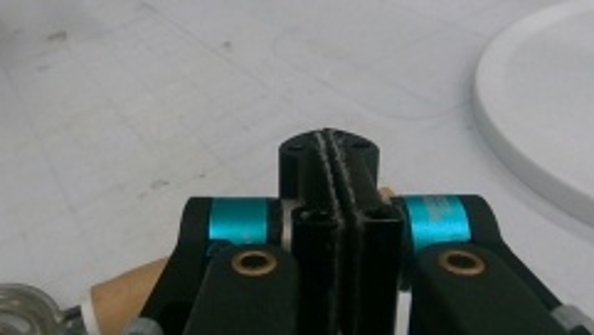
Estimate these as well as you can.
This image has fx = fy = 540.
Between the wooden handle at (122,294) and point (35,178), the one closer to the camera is the wooden handle at (122,294).
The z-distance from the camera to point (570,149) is 216 millimetres.
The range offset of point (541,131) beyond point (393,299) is 153 millimetres.
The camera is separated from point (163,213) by 235 millimetres.
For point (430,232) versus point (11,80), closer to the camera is point (430,232).
